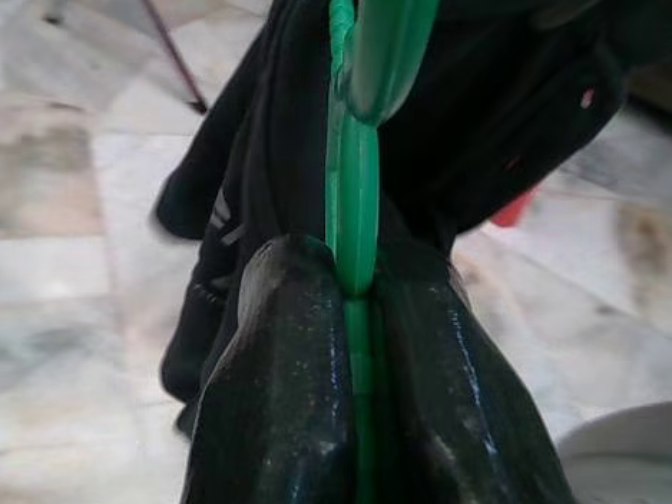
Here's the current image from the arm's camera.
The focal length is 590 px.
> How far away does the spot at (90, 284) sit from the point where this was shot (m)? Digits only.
0.899
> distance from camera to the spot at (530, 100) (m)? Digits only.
0.197
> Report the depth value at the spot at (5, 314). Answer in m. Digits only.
0.855
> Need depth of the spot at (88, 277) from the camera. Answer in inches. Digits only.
35.6
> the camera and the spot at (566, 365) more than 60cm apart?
yes
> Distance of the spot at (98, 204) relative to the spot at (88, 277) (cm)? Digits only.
13.9
